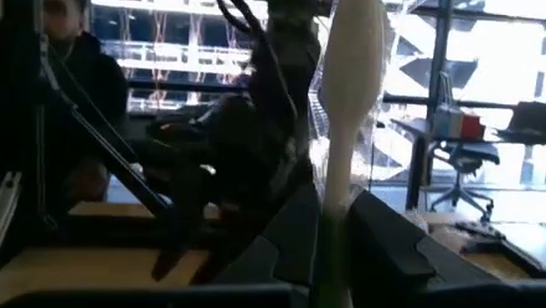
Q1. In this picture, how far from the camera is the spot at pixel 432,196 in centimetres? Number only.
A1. 311

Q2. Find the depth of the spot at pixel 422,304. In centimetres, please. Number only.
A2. 5

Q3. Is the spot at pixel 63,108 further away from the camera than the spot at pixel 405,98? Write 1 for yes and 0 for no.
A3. 0

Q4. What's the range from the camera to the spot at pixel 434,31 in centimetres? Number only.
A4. 339

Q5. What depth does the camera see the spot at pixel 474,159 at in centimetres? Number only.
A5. 293

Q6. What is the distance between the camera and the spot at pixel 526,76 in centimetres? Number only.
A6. 345

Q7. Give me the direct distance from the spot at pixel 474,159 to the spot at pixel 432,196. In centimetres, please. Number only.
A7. 43

